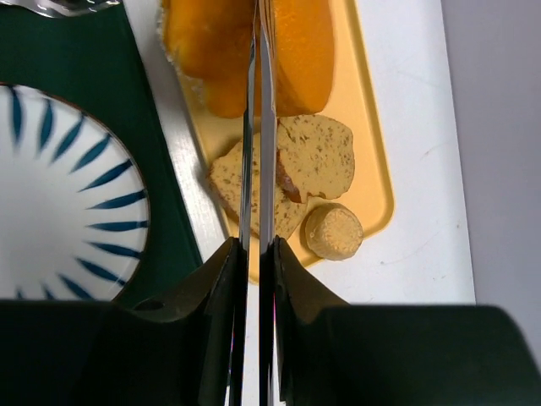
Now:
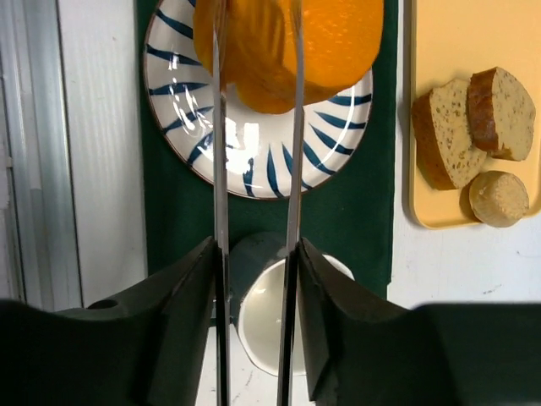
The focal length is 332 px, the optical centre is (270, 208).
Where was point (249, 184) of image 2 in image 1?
hidden
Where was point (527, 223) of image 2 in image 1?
[384, 235]
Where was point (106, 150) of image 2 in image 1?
out of view
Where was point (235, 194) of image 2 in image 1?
hidden
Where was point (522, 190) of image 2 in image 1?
[353, 221]
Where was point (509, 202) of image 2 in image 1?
[341, 238]
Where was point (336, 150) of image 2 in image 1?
[125, 256]
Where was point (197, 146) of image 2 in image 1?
out of view
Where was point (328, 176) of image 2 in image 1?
[123, 287]
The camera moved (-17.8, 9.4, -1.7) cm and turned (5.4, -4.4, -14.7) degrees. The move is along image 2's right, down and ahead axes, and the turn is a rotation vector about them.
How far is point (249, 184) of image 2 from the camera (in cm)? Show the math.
Same point in image 1: hidden, so can't triangulate
Estimated depth ≈ 29.1 cm
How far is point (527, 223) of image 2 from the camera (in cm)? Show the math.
Same point in image 1: (384, 235)
Lens distortion: small
With the camera's turn undone = (384, 235) rotated by (-5.4, 4.4, 14.7) degrees = (400, 301)
Parallax in x = 400 - 527 = -127 px
Pixels from centre = 400 - 270 = 130 px
Depth = (focal length * move right - pixels from centre * move ahead) / parallax = (332 * (-17.8) - 130 * (-1.7)) / (-127) = (-5909.6 - (-221)) / (-127) = -5688.6 / (-127) = 44.8 cm
